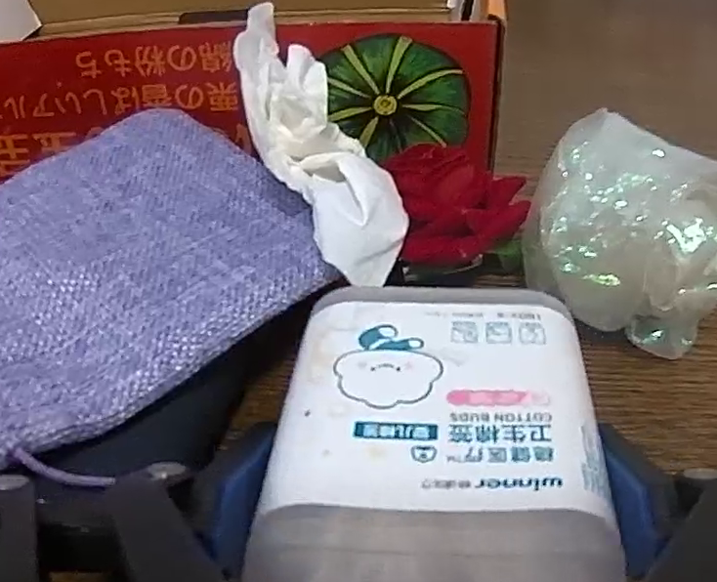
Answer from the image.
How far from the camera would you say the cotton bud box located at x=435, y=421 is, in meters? 0.112 m.
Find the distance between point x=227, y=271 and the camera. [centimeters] 18.2 cm.
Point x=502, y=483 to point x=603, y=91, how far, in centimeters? 29.0 cm.
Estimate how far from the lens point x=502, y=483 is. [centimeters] 10.1 cm.
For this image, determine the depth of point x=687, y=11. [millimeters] 451 mm.
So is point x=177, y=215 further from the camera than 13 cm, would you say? Yes.
